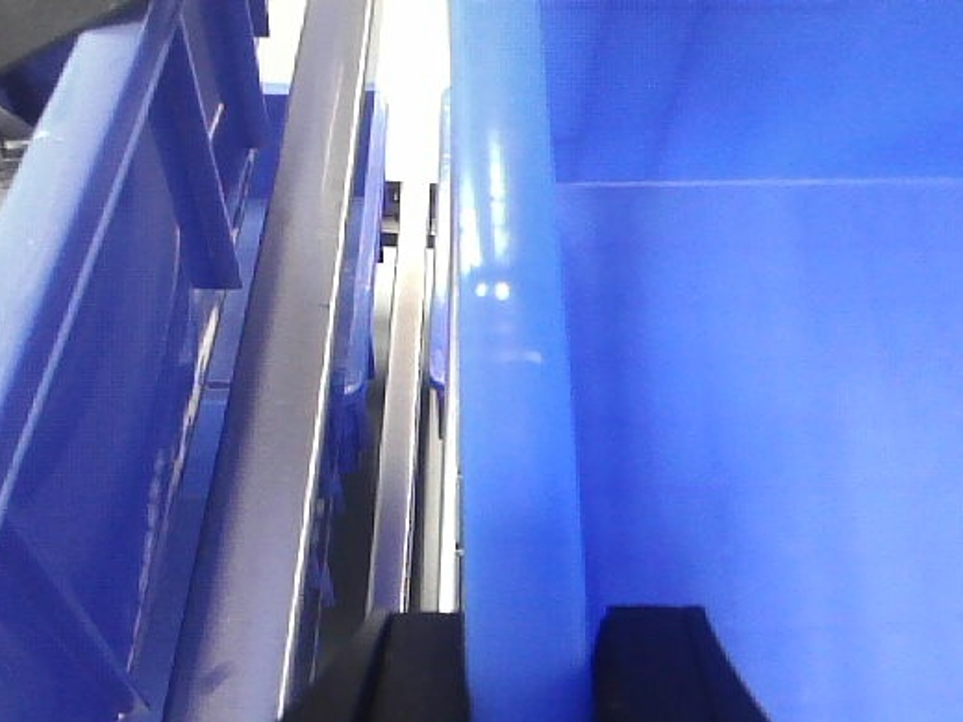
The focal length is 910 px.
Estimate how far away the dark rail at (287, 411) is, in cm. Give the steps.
Real span ≈ 3.7 cm
Edges: (230, 400), (325, 419)
Span in the image = √((325 - 230)² + (419 - 400)²) = 97 px
Depth = focal length · real span / span in the image = 910 · 3.7 / 97 = 34.7 cm
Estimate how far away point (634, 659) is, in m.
0.09
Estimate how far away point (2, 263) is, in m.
0.18
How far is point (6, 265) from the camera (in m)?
0.18
